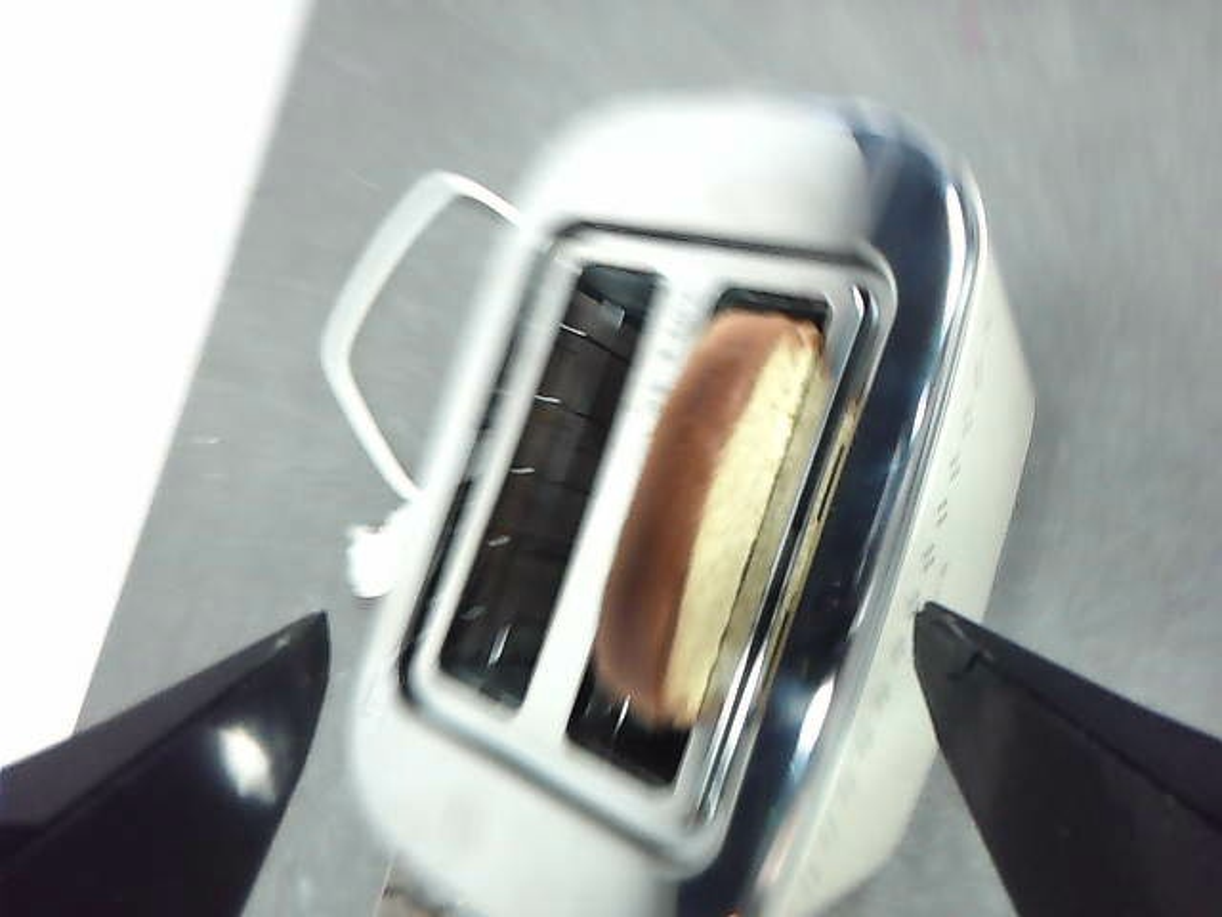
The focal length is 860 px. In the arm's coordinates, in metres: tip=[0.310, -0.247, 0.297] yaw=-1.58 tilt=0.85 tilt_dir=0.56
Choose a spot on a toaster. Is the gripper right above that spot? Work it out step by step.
Toaster: at (764, 191)
Spot straight below the gripper: (841, 681)
Offset right in the picture ≈ -0.005 m
Offset up in the picture ≈ 0.137 m
Picture right, in the arm's axes = (cos(yaw), sin(yaw)) = (cos(-1.58), sin(-1.58)) = (-0.009, -1.000)
Picture up, in the arm's axes = (-sin(yaw), cos(yaw)) = (1.000, -0.009)
Move = offset right · picture right + offset up · picture up = -0.005 · (-0.009, -1.000) + 0.137 · (1.000, -0.009) = (0.137, 0.004) m
Target = tip + move = (0.310, -0.247) + (0.137, 0.004) = (0.447, -0.243) m
Distance to move = √(0.137² + 0.004²) = 0.137 m
Lined up (within 0.02 m)? 0.137 ≥ 0.02, so no
